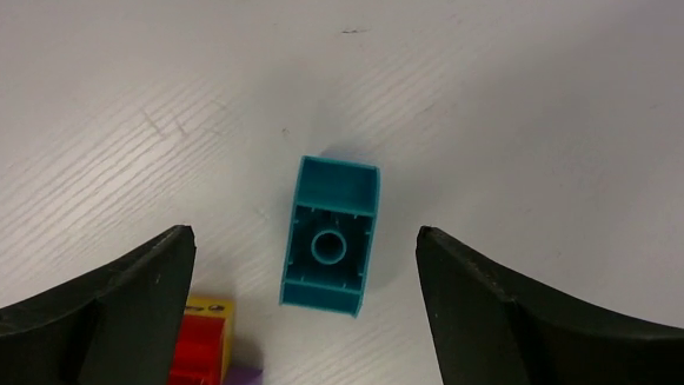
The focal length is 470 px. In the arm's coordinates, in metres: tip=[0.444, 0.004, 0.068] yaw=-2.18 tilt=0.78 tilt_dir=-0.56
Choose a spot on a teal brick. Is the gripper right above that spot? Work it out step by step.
Teal brick: at (331, 249)
Spot straight below the gripper: (307, 221)
Gap right in the picture ≈ 0.009 m
Gap up in the picture ≈ -0.010 m
Picture right, in the arm's axes = (cos(yaw), sin(yaw)) = (cos(-2.18), sin(-2.18)) = (-0.572, -0.820)
Picture up, in the arm's axes = (-sin(yaw), cos(yaw)) = (0.820, -0.572)
Move = gap right × picture right + gap up × picture up = 0.009 × (-0.572, -0.820) + (-0.010) × (0.820, -0.572) = (-0.013, -0.002) m
Target = tip + move = (0.444, 0.004) + (-0.013, -0.002) = (0.431, 0.002) m
Length of the move = √((-0.013)² + (-0.002)²) = 0.013 m
Lined up (within 0.02 m)? 0.013 < 0.02, so yes
